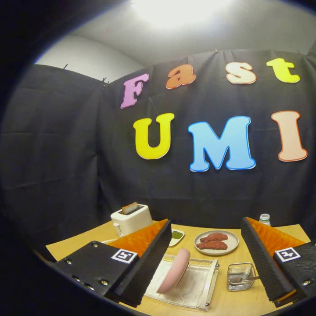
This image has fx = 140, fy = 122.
Query: Roughly how far is pixel (109,110) from pixel (231,235) in the actual scene (cm)? No need to be exact. Don't use digits.
Result: One hundred thirty-four centimetres.
Query: How much is the distance from pixel (98,153) to pixel (191,96) (cm)? No need to be exact. Don't use digits.
Result: Eighty-eight centimetres.
Query: Range to pixel (109,110) (cm)? No need to be exact. Don't use digits.
Result: One hundred seventeen centimetres.
Query: In this image, which is closer: pixel (191,167) or pixel (98,153)?
Result: Pixel (191,167).
Query: distance from camera to pixel (191,96) (cm)? No need to be exact. Don't use digits.
Result: Eighty centimetres.
